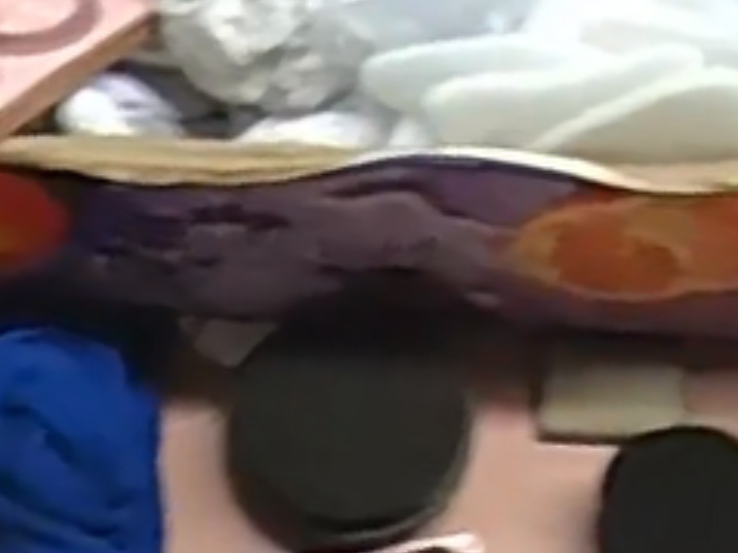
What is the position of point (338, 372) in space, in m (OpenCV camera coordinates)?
(-0.012, 0.037, 0.701)

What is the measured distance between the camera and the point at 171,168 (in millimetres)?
610

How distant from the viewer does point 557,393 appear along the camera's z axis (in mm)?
721

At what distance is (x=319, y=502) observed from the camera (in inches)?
27.27

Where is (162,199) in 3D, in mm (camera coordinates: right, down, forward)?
(-73, -27, 641)

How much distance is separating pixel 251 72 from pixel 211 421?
0.484 feet

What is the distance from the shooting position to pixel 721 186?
616 mm

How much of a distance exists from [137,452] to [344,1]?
0.620ft

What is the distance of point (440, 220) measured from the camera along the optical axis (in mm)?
640

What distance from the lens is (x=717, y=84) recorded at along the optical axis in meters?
0.601

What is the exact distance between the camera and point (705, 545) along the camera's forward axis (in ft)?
2.177

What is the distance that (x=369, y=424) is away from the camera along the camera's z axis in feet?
2.283

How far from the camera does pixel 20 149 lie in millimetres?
613

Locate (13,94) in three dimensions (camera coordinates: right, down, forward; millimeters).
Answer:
(-121, -62, 612)
